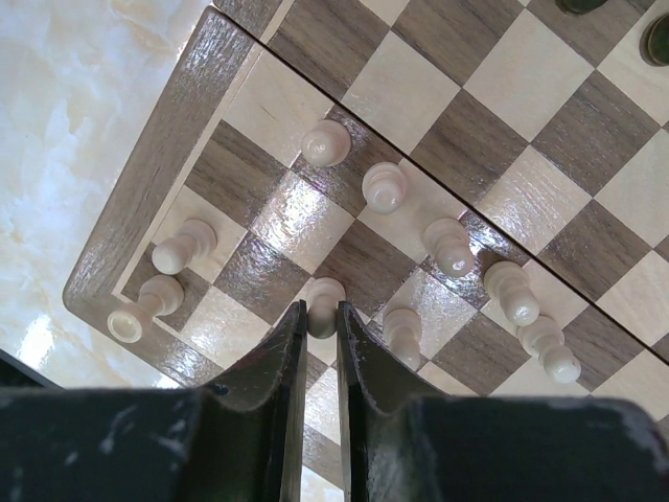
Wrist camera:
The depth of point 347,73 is 13.9cm.
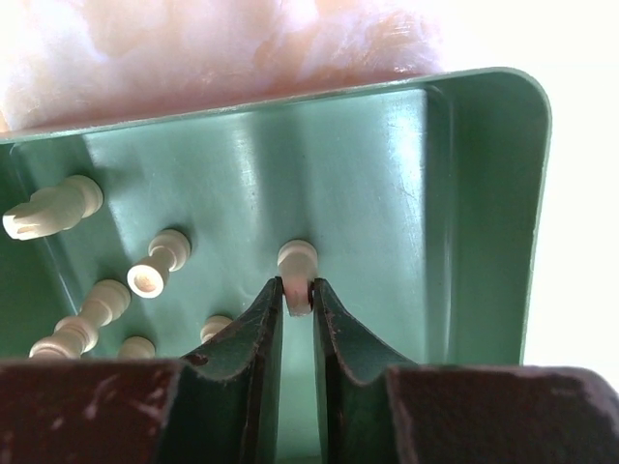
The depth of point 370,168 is 15.2cm.
